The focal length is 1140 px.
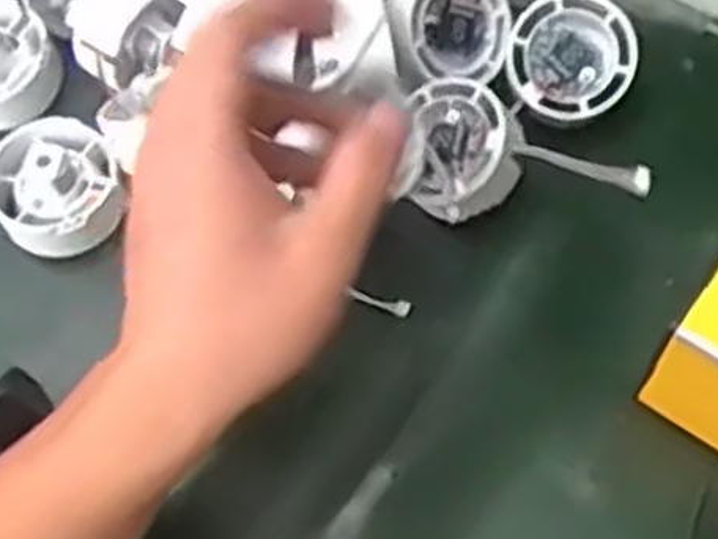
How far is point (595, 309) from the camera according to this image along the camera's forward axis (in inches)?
18.61

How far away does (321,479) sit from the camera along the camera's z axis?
0.440 m

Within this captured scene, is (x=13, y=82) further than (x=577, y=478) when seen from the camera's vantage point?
Yes

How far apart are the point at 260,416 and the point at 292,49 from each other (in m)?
0.151

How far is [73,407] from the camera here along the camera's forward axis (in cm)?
36.9

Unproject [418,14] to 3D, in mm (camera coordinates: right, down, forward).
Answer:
(25, -107, 483)

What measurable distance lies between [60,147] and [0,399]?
12.0 centimetres

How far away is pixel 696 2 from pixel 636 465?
222mm

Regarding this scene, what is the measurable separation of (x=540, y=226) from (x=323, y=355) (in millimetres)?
111

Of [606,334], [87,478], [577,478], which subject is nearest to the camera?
[87,478]

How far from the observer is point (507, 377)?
46.5 centimetres

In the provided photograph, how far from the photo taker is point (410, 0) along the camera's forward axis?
0.481 m

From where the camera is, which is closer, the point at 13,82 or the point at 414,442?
the point at 414,442

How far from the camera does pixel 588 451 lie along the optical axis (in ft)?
1.437

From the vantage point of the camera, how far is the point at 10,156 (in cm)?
48.8

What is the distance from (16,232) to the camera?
48.2cm

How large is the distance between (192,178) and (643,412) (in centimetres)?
21.2

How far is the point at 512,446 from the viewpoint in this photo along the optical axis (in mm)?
445

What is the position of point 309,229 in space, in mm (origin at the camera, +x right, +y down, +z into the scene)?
(-15, -12, 342)

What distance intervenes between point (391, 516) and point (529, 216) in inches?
5.59

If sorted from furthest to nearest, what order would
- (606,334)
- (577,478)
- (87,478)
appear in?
1. (606,334)
2. (577,478)
3. (87,478)

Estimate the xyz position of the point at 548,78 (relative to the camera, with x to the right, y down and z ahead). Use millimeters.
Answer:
(81, -81, 488)
